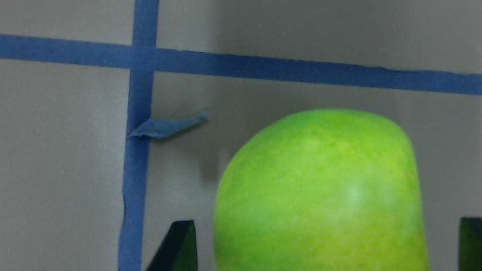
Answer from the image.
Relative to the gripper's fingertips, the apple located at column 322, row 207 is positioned 0.1 in left, 0.9 in up and 1.4 in back.
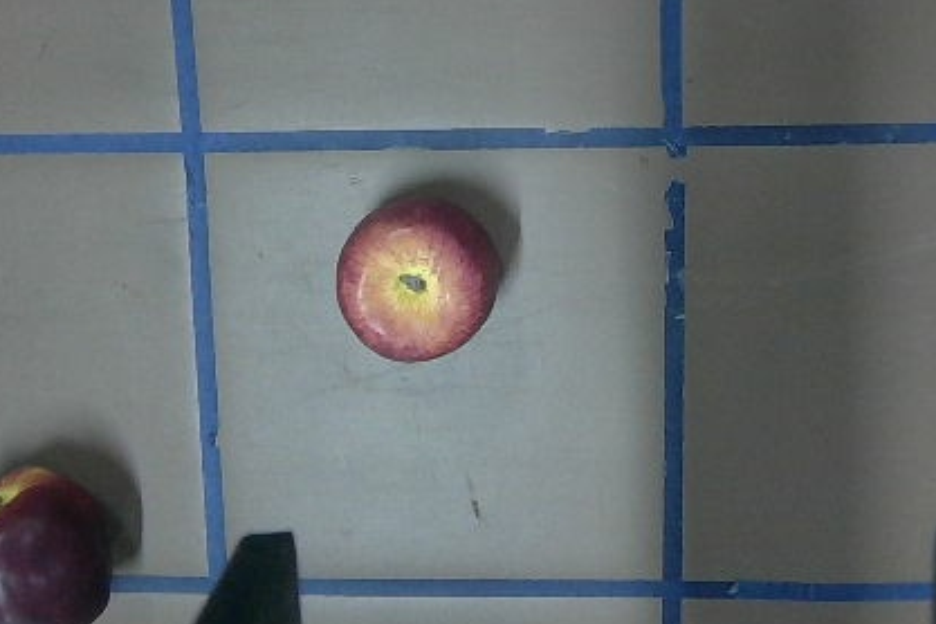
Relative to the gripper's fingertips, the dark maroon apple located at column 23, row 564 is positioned 10.0 in left, 6.4 in down and 12.3 in forward.
